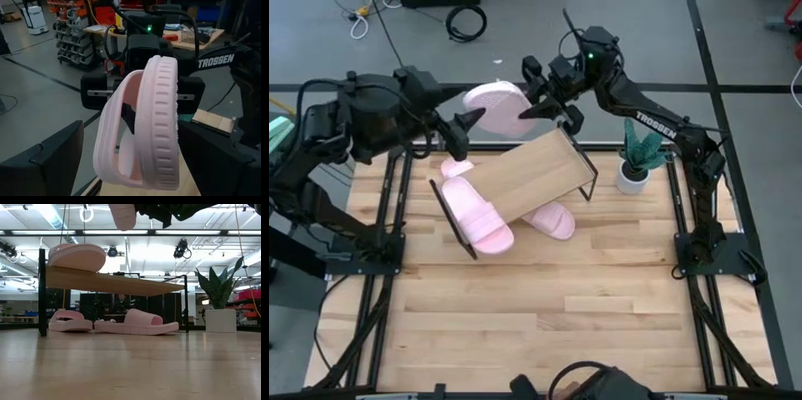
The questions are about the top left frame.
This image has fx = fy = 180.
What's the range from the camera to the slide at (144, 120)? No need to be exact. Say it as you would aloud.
eleven centimetres

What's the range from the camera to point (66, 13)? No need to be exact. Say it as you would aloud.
two hundred eighty-two centimetres

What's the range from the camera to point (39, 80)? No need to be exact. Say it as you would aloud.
three hundred nine centimetres

